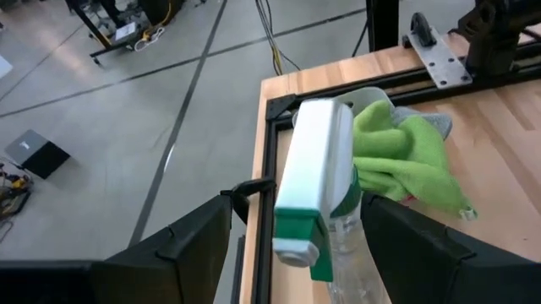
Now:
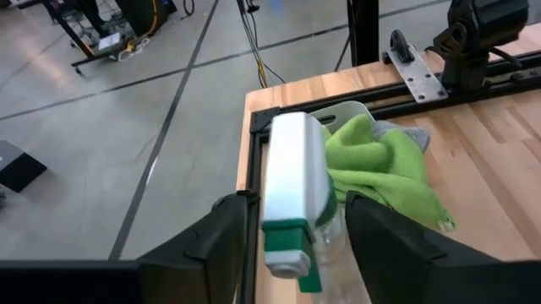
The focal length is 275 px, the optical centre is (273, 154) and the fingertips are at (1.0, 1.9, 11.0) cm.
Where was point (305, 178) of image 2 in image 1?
[325, 166]
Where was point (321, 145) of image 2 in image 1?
[349, 132]
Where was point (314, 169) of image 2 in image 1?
[338, 157]
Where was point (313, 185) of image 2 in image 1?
[334, 173]
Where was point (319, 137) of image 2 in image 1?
[348, 123]
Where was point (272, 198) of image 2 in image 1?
[288, 185]
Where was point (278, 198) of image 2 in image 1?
[294, 187]
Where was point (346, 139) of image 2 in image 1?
[363, 126]
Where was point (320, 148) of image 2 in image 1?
[348, 135]
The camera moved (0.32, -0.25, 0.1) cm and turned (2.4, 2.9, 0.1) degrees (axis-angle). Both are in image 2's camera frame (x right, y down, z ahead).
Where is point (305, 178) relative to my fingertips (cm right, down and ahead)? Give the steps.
Match in image 1: (325, 166)
Lens distortion: small
With the camera's turn undone = (325, 166) rotated by (-2.4, -2.9, -0.1) degrees = (311, 177)
Disparity in x = 311 - 305 = 6 px, too small to triangulate
Depth ~ 10.3 cm
Right of the camera = (x - centre x) * depth / focal length = (305 - 273) * 10.3 / 275 = 1.2 cm
Down from the camera = (y - centre y) * depth / focal length = (178 - 154) * 10.3 / 275 = 0.9 cm
From the fingertips = (right, down, depth) - fingertips = (1.2, 0.9, 10.3) - (1.0, 1.9, 11.0) = (0.2, -1.0, -0.7) cm
If I closed now, would that point be between the fingertips? maybe
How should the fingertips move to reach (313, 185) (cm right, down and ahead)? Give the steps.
Match in image 1: (334, 173)
Lens distortion: small
With the camera's turn undone = (334, 173) rotated by (-2.4, -2.9, -0.1) degrees = (320, 184)
Disparity in x = 320 - 313 = 7 px, too small to triangulate
Depth ~ 10.5 cm
Right of the camera = (x - centre x) * depth / focal length = (313 - 273) * 10.5 / 275 = 1.5 cm
Down from the camera = (y - centre y) * depth / focal length = (185 - 154) * 10.5 / 275 = 1.2 cm
From the fingertips = (right, down, depth) - fingertips = (1.5, 1.2, 10.5) - (1.0, 1.9, 11.0) = (0.5, -0.7, -0.5) cm
If I closed now, would that point be between the fingertips? yes
